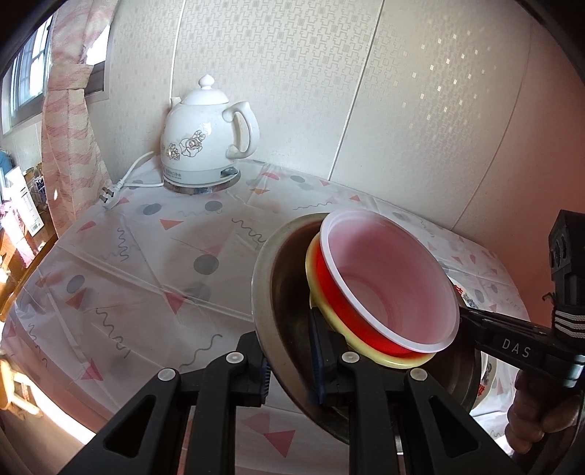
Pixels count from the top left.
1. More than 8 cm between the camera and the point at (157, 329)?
Yes.
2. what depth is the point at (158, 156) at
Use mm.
Roughly 414 mm.
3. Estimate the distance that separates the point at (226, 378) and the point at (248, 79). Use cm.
Roughly 48.2 cm.
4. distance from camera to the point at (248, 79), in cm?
Roughly 33.9 cm.
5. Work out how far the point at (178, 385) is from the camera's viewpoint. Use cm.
Roughly 6.1 cm.
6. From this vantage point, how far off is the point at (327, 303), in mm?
Roughly 104 mm.
